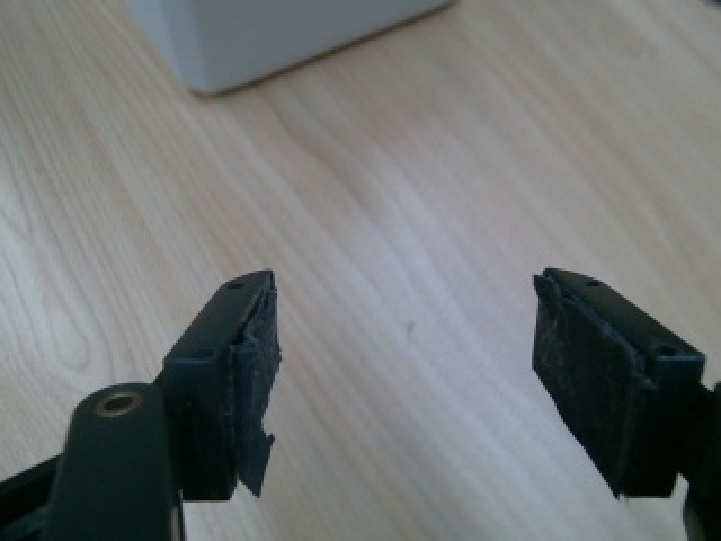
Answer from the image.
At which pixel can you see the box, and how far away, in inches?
(x=271, y=34), 8 in

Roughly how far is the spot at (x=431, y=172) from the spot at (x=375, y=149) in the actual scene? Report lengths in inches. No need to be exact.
about 1 in

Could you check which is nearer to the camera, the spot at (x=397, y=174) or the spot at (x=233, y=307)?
the spot at (x=233, y=307)

